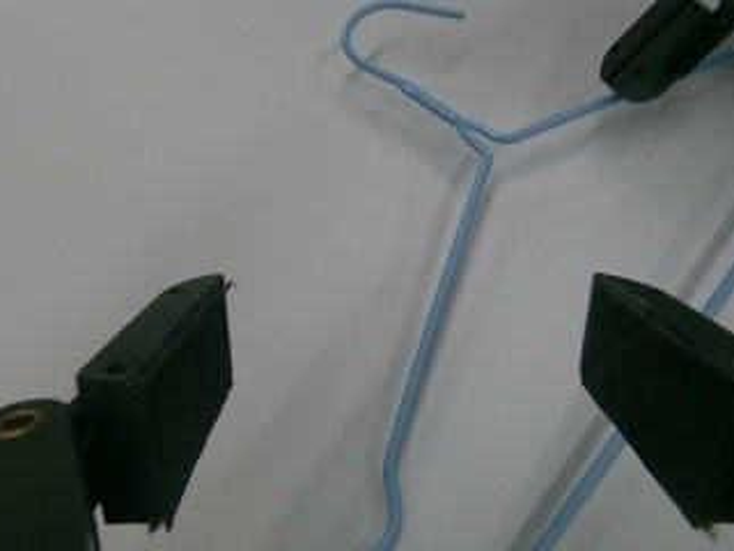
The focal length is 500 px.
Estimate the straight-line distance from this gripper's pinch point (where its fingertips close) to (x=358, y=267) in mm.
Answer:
91

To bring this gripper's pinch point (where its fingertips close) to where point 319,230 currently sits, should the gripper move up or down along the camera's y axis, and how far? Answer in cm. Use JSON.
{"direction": "up", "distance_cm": 2.7}

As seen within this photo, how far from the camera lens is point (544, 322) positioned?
0.628 ft

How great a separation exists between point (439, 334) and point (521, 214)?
0.222ft

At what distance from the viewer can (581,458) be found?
0.168 meters

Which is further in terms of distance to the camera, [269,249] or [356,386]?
[269,249]

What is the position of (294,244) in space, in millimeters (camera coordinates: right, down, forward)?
(-31, -13, 209)

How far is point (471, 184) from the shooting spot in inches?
8.81

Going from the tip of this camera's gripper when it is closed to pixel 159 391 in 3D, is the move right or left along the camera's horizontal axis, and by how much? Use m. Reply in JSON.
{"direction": "left", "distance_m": 0.036}

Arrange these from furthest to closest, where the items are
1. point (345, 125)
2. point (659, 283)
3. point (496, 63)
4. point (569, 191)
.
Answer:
point (496, 63) > point (345, 125) > point (569, 191) > point (659, 283)

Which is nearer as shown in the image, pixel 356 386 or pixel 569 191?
pixel 356 386

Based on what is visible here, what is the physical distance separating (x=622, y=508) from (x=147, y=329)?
0.157 metres

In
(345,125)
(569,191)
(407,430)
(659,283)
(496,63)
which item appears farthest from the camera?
(496,63)

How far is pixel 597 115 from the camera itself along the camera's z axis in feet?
0.798

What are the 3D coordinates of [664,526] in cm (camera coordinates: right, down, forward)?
(9.3, 7.9, 15.7)

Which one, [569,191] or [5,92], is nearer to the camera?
[569,191]

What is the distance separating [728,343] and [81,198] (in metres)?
0.239

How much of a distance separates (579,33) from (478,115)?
0.087m

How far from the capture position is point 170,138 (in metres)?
0.238

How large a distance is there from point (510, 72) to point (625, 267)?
0.120 meters

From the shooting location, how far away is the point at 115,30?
0.279 m

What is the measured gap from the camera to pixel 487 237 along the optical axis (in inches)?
8.26

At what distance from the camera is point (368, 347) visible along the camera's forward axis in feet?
0.612

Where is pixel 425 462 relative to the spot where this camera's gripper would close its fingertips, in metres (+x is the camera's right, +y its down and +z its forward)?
(0.012, 0.055, 0.053)

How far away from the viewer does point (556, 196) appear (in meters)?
0.220

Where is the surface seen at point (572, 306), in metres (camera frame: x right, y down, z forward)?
(0.079, 0.012, 0.195)

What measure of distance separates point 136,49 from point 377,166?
0.517 ft
